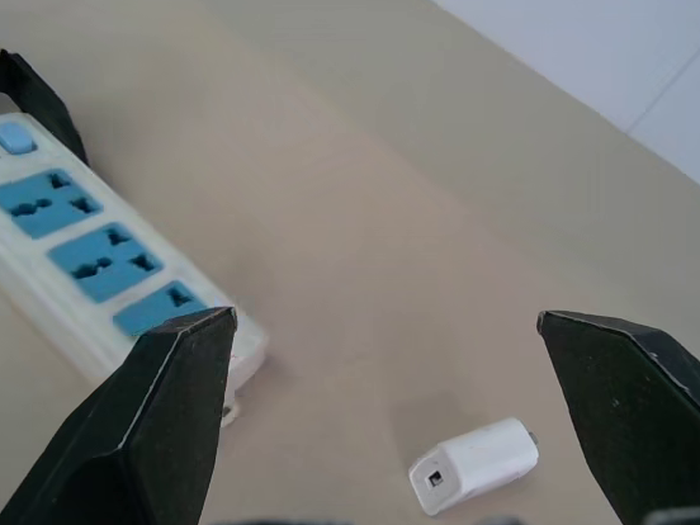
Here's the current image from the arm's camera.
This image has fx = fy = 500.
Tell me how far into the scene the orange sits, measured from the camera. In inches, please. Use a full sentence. I can't answer that: there isn't an orange in the photo.
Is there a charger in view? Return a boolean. True
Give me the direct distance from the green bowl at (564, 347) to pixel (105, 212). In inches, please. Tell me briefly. I don't see a green bowl.
